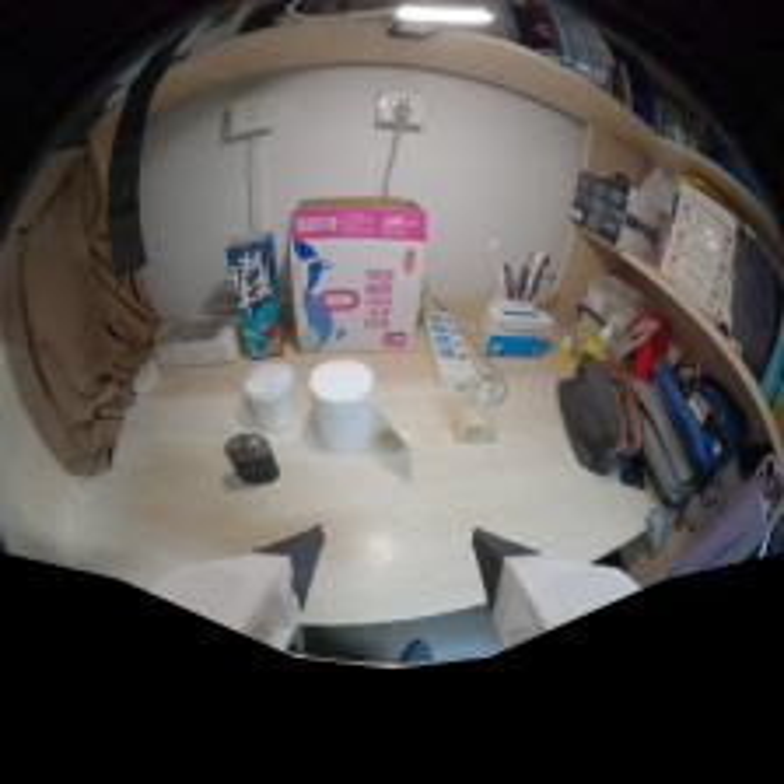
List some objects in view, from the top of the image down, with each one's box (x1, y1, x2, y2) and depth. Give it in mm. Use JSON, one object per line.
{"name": "pink and white box", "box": [290, 200, 427, 354], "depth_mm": 460}
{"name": "blue and white box", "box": [228, 234, 284, 360], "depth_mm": 416}
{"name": "blue and white box", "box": [480, 298, 553, 357], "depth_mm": 562}
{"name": "white power strip", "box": [424, 312, 476, 388], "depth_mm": 533}
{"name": "dark gray pouch", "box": [560, 354, 640, 476], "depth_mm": 383}
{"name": "white cotton swab container", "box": [245, 360, 298, 430], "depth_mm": 393}
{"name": "white paper roll", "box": [308, 360, 410, 455], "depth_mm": 353}
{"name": "clear glass bottle", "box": [452, 374, 497, 444], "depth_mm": 419}
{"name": "black container", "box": [224, 434, 280, 483], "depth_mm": 330}

